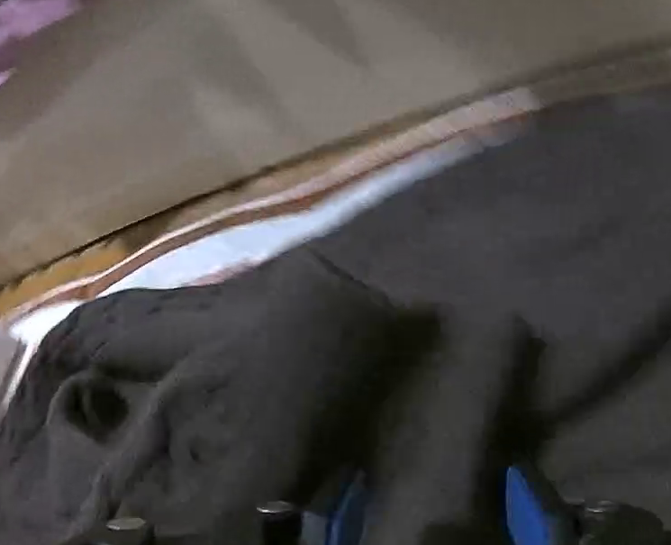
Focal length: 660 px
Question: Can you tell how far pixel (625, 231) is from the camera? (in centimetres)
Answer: ~26.8 cm.

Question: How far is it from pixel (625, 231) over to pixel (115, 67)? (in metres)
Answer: ~0.328 m.

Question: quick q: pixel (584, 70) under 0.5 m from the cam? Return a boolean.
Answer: True

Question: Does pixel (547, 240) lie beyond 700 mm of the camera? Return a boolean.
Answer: False

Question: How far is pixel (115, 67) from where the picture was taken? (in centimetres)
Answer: ~41.5 cm.

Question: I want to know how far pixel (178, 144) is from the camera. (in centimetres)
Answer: ~46.0 cm.

